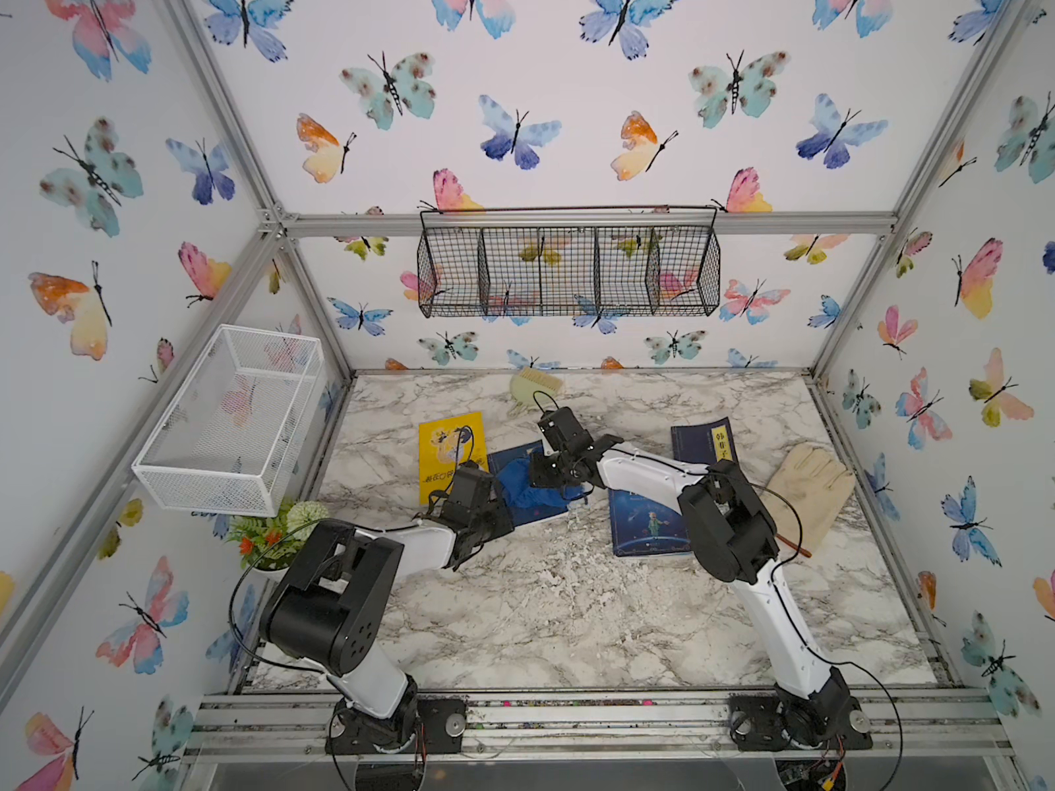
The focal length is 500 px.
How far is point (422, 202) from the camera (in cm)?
94.5
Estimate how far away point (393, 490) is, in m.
1.026
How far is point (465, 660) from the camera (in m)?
0.817
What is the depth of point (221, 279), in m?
0.832
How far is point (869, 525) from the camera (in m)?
0.990
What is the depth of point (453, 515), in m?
0.763
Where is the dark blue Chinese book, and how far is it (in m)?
(495, 462), 1.050 m
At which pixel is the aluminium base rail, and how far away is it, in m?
(943, 722), 0.767 m
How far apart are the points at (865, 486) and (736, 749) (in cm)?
63.6
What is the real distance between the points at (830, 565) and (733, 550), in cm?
44.7
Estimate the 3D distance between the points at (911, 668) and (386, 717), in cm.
81.6
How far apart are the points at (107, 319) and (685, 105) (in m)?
0.898
